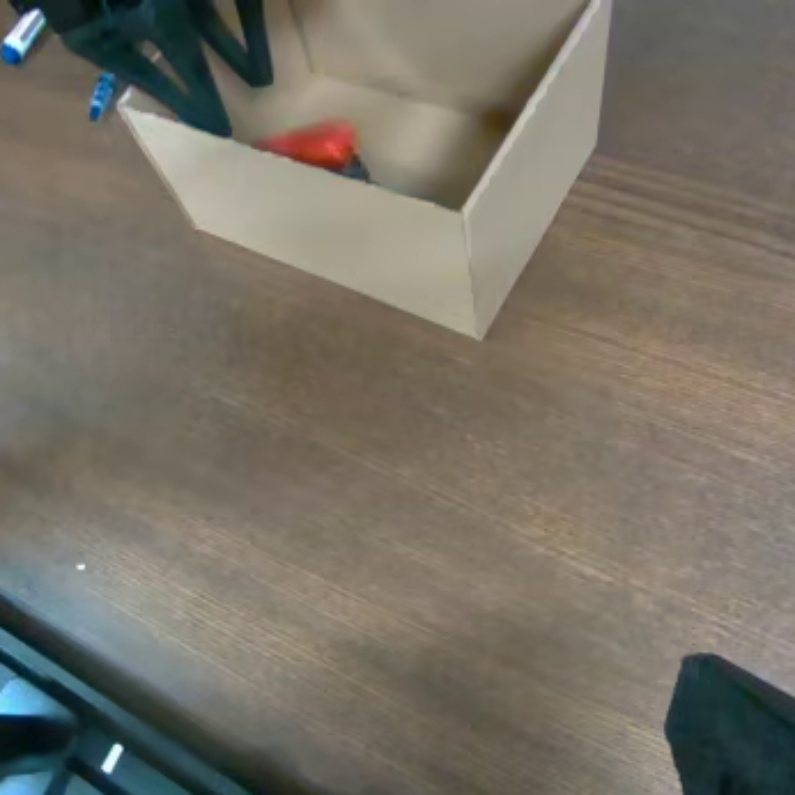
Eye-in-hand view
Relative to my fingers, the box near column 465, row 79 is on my right.
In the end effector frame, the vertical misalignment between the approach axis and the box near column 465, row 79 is 0.068 m up.
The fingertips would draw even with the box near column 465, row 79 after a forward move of 0.383 m.
